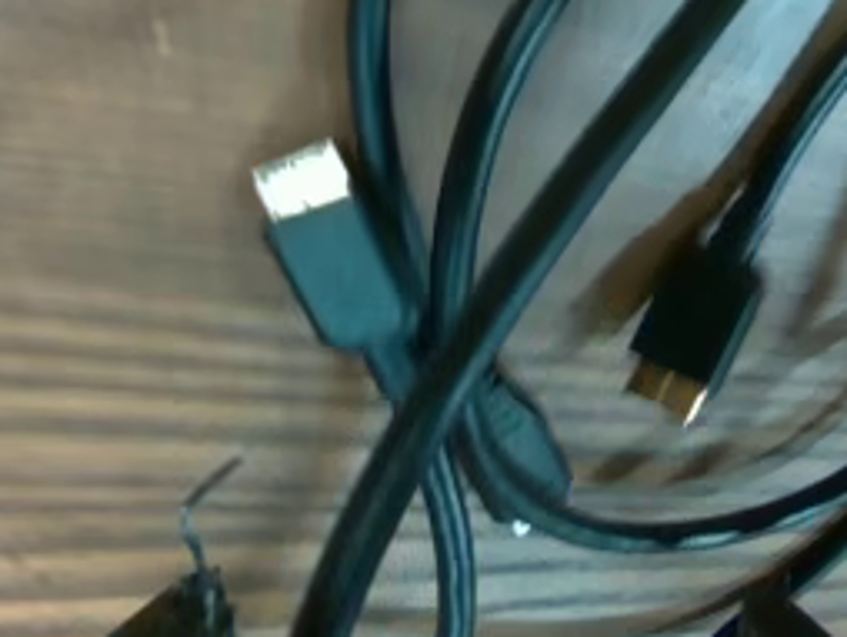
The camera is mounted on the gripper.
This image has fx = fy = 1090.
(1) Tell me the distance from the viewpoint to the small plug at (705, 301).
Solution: 16.8 centimeters, roughly.
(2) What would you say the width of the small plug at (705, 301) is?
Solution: Maybe 1.5 centimeters.
